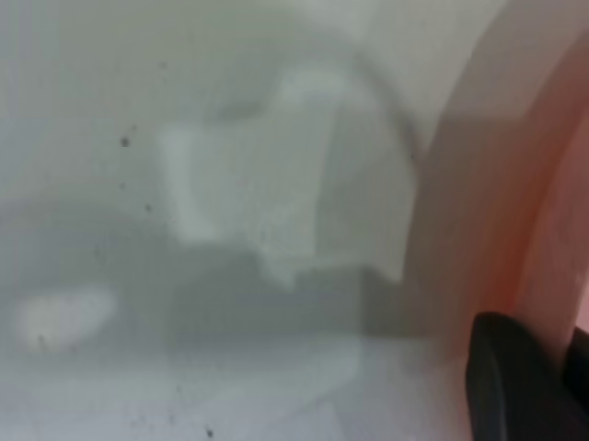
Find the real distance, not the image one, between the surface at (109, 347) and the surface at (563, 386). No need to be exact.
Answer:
~81 millimetres
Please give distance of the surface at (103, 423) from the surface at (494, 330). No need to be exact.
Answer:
~79 millimetres
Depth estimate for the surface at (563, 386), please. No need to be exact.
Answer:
~96 millimetres
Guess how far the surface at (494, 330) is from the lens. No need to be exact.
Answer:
~115 millimetres
